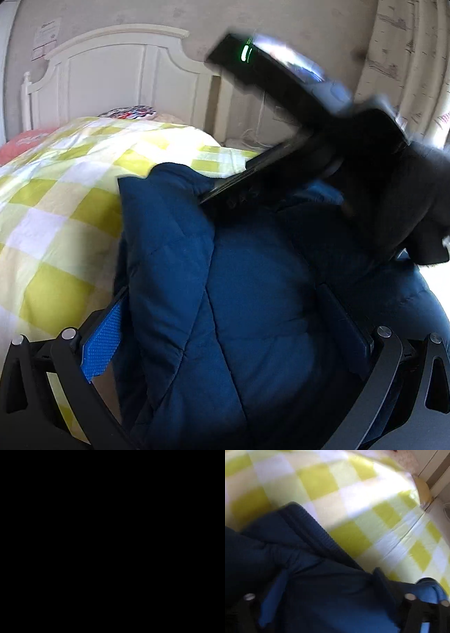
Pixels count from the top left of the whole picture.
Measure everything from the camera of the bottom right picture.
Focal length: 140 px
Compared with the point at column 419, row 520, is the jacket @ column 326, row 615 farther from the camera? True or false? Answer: false
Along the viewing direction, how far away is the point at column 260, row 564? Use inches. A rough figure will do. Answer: The depth is 4 in.
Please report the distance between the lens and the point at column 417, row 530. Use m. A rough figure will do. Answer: Maybe 0.29 m.
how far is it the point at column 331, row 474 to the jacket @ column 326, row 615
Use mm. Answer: I'd say 225 mm.
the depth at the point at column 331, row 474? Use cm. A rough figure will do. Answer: About 23 cm.
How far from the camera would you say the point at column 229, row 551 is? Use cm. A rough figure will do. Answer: Around 10 cm.
